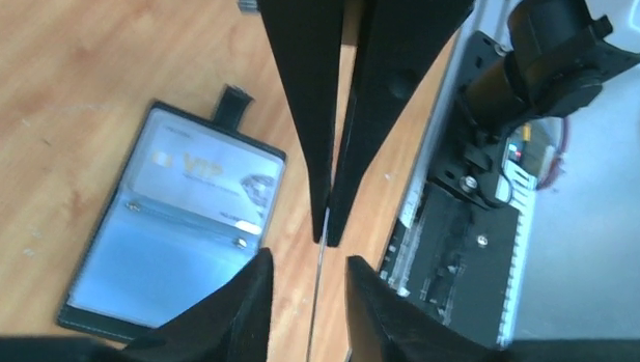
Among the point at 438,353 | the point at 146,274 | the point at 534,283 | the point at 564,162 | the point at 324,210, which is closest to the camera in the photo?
the point at 438,353

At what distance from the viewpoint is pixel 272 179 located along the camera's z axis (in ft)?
1.022

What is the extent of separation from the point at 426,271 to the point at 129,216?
0.747 feet

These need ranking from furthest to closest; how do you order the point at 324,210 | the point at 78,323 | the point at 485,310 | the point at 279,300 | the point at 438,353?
the point at 485,310
the point at 279,300
the point at 78,323
the point at 324,210
the point at 438,353

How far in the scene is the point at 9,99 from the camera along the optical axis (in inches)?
10.91

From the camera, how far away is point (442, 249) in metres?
0.375

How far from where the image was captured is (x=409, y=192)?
381 mm

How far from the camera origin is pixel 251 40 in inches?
14.53

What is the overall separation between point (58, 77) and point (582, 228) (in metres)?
0.481

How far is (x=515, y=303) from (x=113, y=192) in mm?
331

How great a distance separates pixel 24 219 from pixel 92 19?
15.1 cm

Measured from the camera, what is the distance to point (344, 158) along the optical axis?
14.2 centimetres

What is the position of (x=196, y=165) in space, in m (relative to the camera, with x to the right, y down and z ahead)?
(-0.081, -0.010, 0.294)

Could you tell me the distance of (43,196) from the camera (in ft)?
0.868

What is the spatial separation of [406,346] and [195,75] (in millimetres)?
304

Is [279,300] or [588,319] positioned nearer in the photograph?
[279,300]

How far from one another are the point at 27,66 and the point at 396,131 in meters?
0.281

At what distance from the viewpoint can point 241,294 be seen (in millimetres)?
104

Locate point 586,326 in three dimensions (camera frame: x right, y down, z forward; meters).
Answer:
(0.246, 0.134, 0.407)

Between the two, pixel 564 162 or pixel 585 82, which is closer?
pixel 585 82

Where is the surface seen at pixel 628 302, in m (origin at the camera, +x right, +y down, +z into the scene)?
(0.309, 0.122, 0.443)

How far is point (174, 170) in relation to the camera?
0.942ft

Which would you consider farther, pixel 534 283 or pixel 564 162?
pixel 564 162
